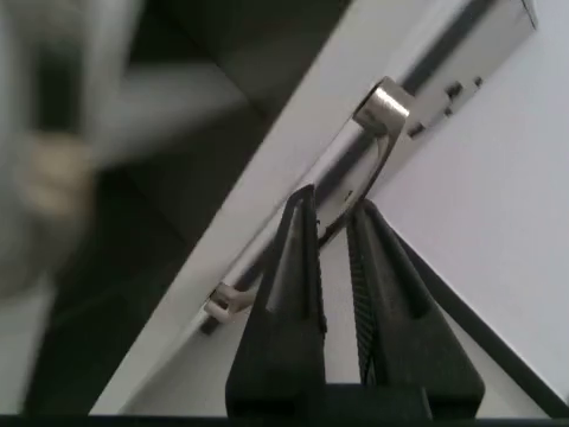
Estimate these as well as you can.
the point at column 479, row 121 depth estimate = 964 mm
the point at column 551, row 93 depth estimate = 869 mm
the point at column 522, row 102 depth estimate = 905 mm
